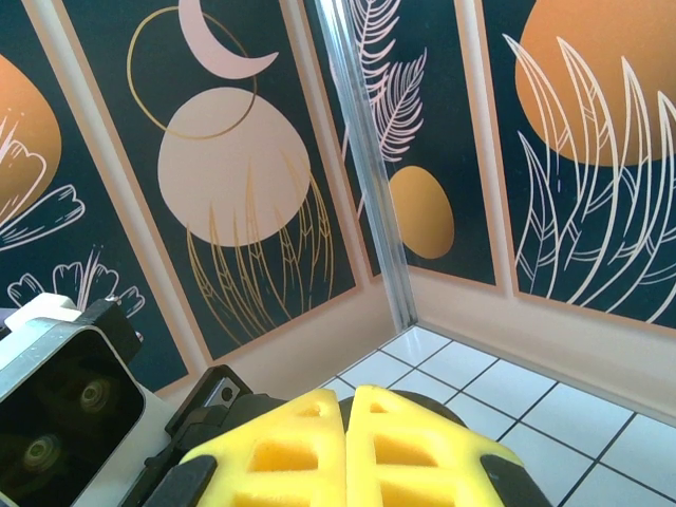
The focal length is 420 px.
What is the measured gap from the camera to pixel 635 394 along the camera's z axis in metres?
0.545

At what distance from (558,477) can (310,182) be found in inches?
22.42

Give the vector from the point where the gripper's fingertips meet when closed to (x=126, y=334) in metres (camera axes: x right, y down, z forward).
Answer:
(-0.075, -0.008, 0.050)

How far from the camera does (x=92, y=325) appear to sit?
0.119 m

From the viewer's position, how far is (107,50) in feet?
1.835

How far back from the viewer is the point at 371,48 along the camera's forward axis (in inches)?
27.61

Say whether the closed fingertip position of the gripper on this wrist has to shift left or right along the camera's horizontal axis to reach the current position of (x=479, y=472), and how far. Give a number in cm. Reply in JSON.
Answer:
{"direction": "right", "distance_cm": 1.8}

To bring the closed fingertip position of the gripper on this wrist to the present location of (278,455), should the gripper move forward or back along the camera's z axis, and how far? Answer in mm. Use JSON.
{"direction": "back", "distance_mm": 21}

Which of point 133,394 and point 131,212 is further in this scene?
point 131,212

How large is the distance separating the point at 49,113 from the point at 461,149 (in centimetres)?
57.1

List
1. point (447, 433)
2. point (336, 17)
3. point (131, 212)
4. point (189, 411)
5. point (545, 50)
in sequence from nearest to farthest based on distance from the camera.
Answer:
1. point (447, 433)
2. point (189, 411)
3. point (545, 50)
4. point (131, 212)
5. point (336, 17)

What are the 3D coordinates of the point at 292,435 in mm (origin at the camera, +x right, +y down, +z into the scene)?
(-8, 30, 70)

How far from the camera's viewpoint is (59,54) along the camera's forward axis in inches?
20.97

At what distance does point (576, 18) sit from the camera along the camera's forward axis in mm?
439

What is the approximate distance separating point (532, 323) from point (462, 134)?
31.3 cm

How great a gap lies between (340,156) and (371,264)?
22.6 cm

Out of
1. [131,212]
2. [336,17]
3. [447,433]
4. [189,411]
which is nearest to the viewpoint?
[447,433]

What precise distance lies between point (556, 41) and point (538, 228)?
0.769 ft

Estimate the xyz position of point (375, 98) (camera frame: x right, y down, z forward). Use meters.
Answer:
(0.067, -0.284, 0.743)

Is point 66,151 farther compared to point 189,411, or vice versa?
point 66,151

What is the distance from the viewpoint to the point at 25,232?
0.541m

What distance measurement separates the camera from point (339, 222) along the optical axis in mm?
804

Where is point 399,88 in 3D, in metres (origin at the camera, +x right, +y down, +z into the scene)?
(0.102, -0.279, 0.685)

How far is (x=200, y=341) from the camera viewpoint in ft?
2.260

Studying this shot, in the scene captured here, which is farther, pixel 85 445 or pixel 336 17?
pixel 336 17

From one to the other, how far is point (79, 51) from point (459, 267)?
0.657 meters

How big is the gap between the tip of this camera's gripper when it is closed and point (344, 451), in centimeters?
2.9
